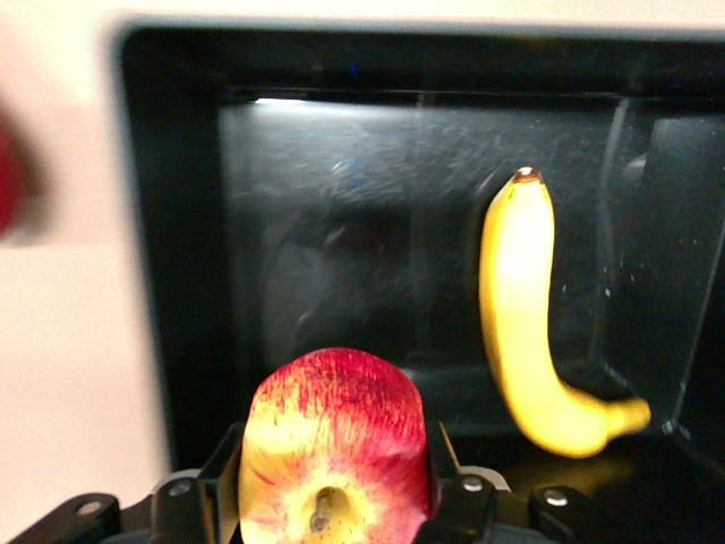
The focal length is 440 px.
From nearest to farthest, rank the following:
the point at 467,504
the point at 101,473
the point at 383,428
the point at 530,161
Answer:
the point at 467,504 → the point at 383,428 → the point at 530,161 → the point at 101,473

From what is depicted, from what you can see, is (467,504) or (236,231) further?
(236,231)

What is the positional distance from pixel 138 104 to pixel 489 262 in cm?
17.9

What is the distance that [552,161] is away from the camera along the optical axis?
25.4 cm

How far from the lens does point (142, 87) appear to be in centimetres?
16.3

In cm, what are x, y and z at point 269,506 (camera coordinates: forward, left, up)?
(12.6, 2.8, -6.6)

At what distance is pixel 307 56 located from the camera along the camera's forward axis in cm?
18.3

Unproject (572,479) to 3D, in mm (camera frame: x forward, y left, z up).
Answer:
(265, -126, -124)

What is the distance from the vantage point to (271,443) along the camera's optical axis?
0.129 meters

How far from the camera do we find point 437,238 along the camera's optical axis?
267 millimetres

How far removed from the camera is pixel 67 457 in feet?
1.013

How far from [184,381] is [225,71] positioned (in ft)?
0.492

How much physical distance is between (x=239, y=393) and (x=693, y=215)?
304 mm

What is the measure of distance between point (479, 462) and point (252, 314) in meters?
0.173

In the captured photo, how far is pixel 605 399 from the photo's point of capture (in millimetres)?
301

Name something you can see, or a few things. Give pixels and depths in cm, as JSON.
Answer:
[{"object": "small red-yellow apple", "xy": [335, 430], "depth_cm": 13.0}, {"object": "black box", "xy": [374, 227], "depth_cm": 26.4}, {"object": "yellow banana", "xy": [521, 317], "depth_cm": 24.1}]

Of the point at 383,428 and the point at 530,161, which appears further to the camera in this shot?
the point at 530,161

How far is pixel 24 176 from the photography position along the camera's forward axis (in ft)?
0.810
